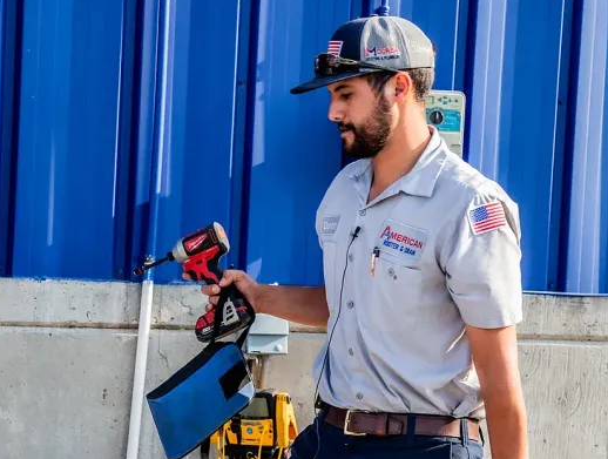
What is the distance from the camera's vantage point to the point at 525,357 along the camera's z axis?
4430mm

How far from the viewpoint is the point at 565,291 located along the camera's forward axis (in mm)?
4533

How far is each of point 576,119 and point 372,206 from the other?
5.79 feet

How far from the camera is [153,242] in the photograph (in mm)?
4244

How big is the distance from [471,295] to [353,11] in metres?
1.94

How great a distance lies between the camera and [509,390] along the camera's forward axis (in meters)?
2.71

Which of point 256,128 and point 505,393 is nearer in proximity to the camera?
point 505,393

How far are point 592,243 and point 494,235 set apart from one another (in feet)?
6.17

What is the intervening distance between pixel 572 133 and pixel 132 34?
73.9 inches

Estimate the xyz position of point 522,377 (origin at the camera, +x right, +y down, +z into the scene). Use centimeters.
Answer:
(91, 62, 444)

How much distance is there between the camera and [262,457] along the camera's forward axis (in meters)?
3.98

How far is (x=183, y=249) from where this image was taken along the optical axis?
341cm

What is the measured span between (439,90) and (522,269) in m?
0.84

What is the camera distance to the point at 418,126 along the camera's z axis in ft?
10.3

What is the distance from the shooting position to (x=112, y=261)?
4247 millimetres

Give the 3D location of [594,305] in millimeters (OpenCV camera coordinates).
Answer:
(1225, 322, 4498)

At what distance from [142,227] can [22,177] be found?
1.65 ft

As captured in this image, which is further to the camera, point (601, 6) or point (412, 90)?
point (601, 6)

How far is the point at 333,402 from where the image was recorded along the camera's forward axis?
3.04 m

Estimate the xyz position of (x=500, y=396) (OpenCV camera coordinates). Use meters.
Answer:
(0.50, 0.42, 2.71)

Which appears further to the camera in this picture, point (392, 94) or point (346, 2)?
point (346, 2)
